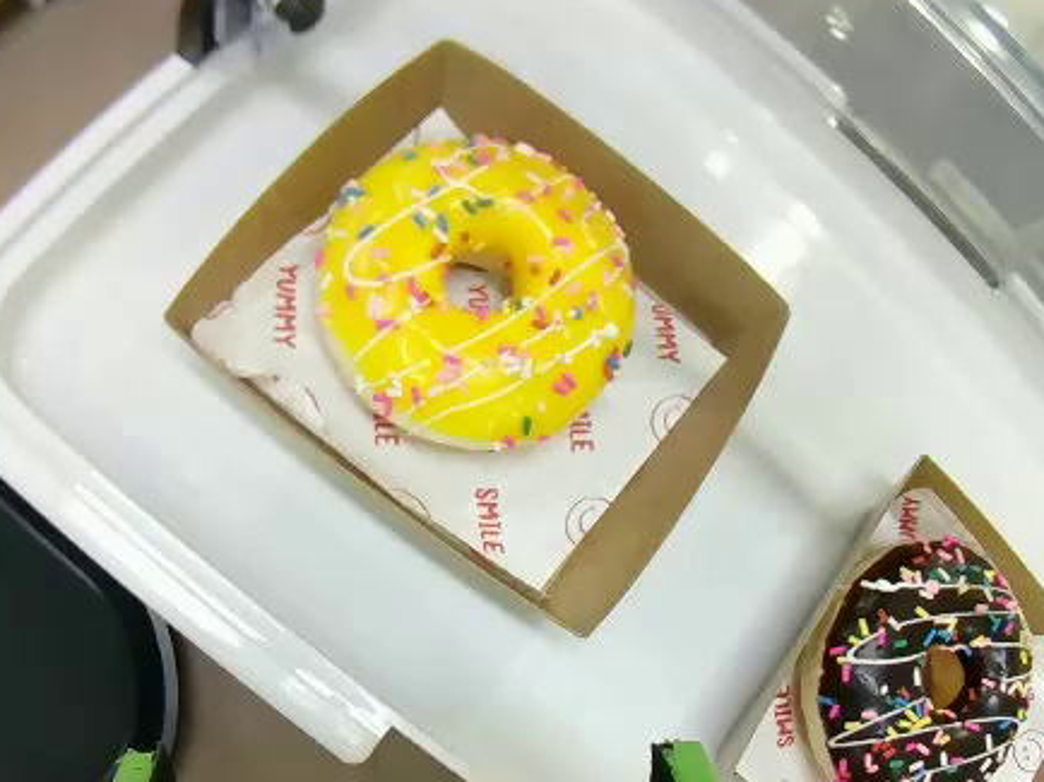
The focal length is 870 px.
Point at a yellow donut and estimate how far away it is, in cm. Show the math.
Position in the image: (494, 378)
Edges: (321, 293), (631, 293)
Size in the image = 631 - 321 = 310 px
Physical size ~ 8.8 cm
Depth = focal length * physical size / size in the image = 870 * 8.8 / 310 = 24.7 cm
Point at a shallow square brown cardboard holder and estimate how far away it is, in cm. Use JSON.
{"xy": [686, 263], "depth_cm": 26.3}
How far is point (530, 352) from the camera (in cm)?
23.2
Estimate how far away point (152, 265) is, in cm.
24.4
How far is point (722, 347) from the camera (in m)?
0.271
